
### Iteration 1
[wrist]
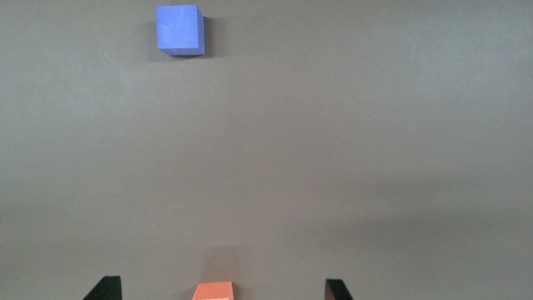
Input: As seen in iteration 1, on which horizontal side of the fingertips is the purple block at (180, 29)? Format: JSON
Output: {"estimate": "left"}
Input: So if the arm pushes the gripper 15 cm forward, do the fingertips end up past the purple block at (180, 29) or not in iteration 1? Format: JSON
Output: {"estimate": false}

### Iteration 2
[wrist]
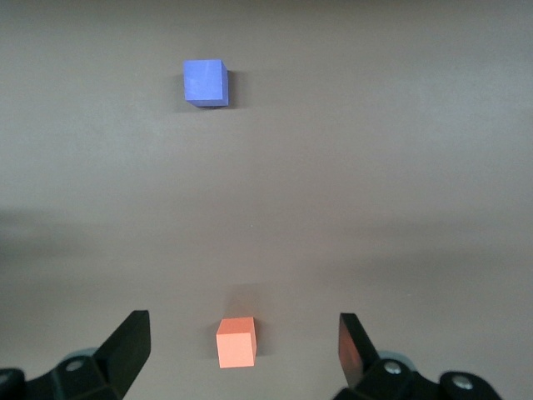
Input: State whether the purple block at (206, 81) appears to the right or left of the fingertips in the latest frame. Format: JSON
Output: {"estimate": "left"}
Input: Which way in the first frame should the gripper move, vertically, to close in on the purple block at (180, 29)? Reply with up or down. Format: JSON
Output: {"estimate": "up"}
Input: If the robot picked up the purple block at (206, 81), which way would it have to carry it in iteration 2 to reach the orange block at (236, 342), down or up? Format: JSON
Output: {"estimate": "down"}
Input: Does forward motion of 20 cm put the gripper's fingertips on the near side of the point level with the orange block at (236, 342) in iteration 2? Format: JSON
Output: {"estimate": true}
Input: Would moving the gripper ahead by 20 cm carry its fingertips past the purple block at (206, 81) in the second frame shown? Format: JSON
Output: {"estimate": false}
